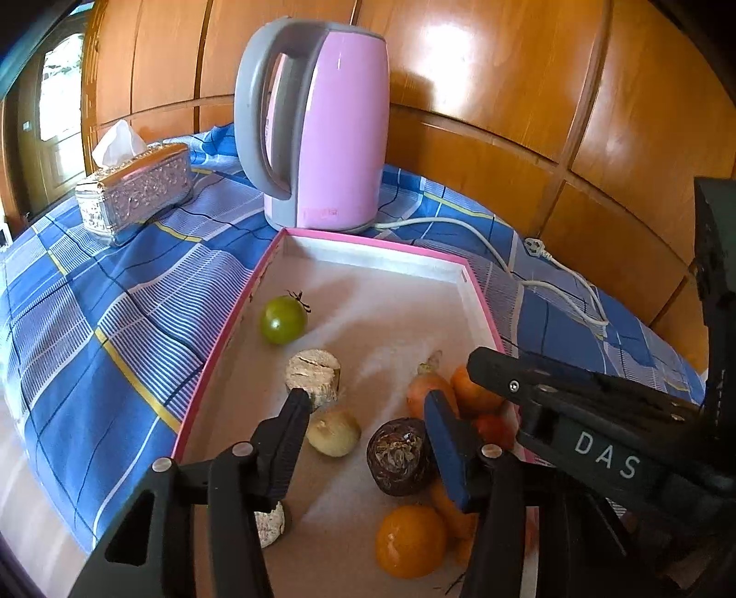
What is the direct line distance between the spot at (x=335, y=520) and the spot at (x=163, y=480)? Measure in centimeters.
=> 9.5 centimeters
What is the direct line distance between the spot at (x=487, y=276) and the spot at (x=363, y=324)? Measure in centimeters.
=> 16.0 centimeters
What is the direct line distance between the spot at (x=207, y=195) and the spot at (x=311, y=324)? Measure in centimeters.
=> 31.2 centimeters
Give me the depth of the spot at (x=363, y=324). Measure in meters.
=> 0.219 meters
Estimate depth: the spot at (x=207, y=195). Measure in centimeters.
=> 35.1 centimeters
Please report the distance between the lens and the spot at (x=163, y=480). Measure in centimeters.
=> 5.4 centimeters
